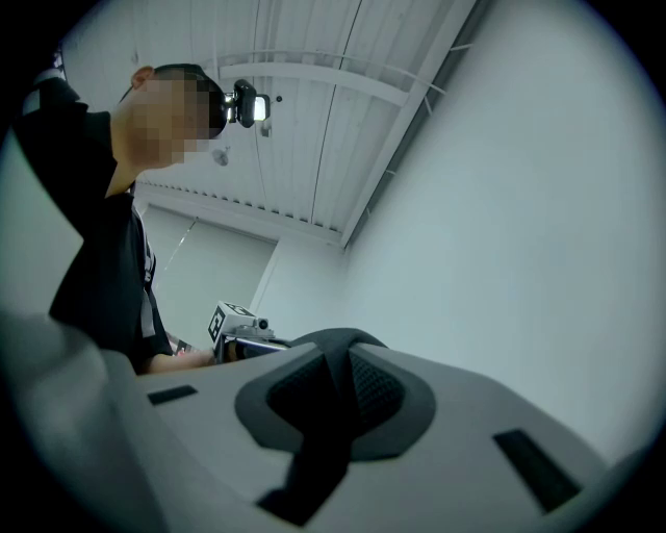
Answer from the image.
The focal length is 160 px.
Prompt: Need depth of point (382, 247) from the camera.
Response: Somewhere near 1.067 meters.

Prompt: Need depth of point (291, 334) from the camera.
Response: Somewhere near 1.678 meters.

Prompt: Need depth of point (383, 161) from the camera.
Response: Somewhere near 1.083 meters.

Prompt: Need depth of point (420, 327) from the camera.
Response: Somewhere near 0.463 meters.

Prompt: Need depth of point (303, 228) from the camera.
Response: Somewhere near 2.201 meters.

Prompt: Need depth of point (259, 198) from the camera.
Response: Somewhere near 1.970 meters.

